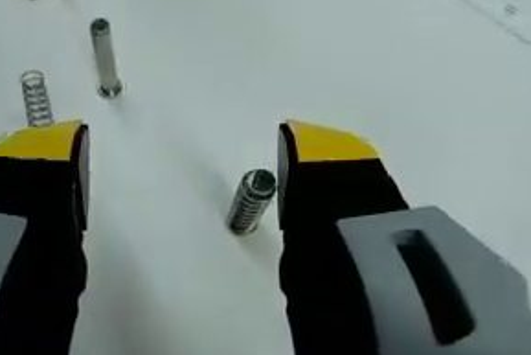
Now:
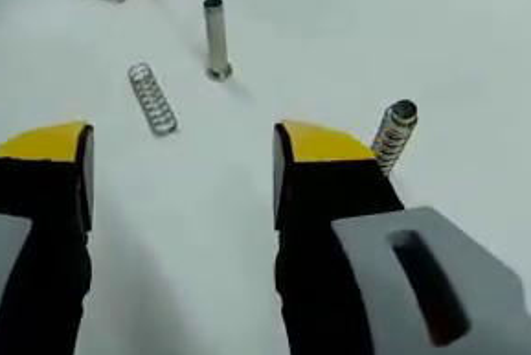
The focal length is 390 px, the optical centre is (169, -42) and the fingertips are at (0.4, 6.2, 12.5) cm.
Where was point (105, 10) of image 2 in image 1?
[19, 4]
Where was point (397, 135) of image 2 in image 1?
[252, 205]
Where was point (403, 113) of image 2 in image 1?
[258, 184]
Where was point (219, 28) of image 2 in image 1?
[106, 50]
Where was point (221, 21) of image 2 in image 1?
[108, 43]
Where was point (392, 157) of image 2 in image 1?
[251, 219]
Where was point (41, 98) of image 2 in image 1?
out of view
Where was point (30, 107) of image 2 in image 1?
out of view
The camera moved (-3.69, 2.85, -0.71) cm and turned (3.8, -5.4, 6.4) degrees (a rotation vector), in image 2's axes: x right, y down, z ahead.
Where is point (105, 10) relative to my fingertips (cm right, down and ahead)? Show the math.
Match in image 1: (19, 4)
Lens distortion: too large to triangulate
Depth by eye: about 32.9 cm
Right of the camera = (x - centre x) * depth / focal length = (105 - 169) * 32.9 / 390 = -5.4 cm
Down from the camera = (y - centre y) * depth / focal length = (10 - (-42)) * 32.9 / 390 = 4.4 cm
From the fingertips = (right, down, depth) - fingertips = (-5.4, 4.4, 32.9) - (0.4, 6.2, 12.5) = (-5.8, -1.8, 20.4) cm
Between the fingers? no
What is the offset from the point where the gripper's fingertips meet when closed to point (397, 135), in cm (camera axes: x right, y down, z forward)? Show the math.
Match in image 1: (252, 205)
Lens distortion: large, but it mostly cancels out here
Without the rotation = (252, 205) rotated by (-3.8, 5.4, -6.4) degrees = (327, 237)
Disparity in y = 237 - 135 = 102 px
Pixels from centre = 237 - (-42) = 279 px
Depth = (focal length * move down - pixels from centre * move ahead) / disparity = (390 * 2.85 - 279 * (-0.71)) / 102 = (1111.5 - (-198.09)) / 102 = 1309.59 / 102 = 12.8 cm
Right of the camera: about 9.3 cm
Down from the camera: about 7.2 cm
From the fingertips = (right, down, depth) - fingertips = (9.3, 7.2, 12.8) - (0.4, 6.2, 12.5) = (8.9, 1.0, 0.3) cm
Between the fingers? no
